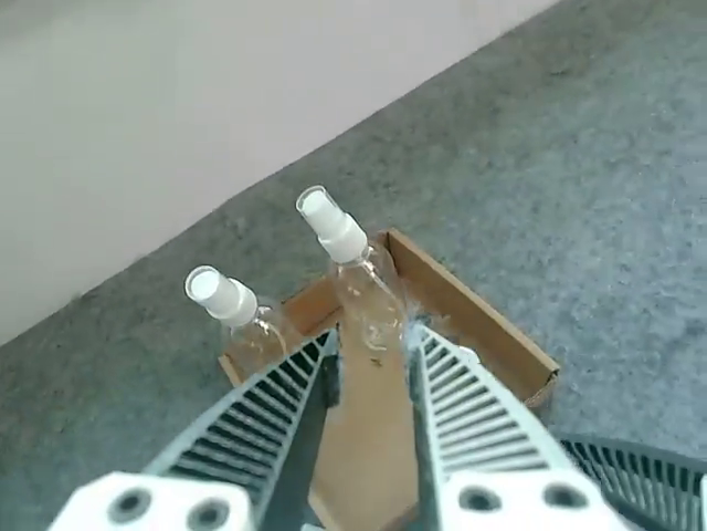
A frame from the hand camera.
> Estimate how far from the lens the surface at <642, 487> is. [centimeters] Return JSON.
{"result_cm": 14.2}
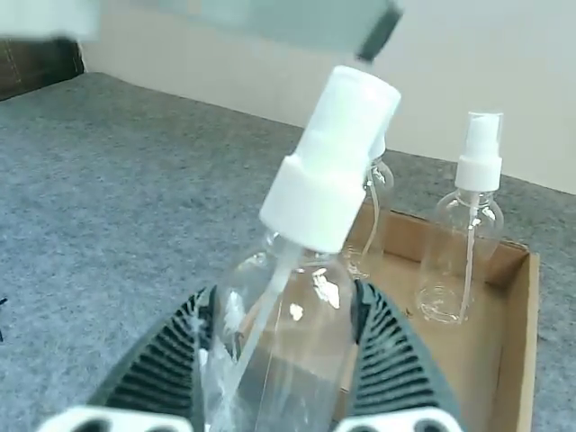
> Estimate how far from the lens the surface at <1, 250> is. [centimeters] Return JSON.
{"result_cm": 34.3}
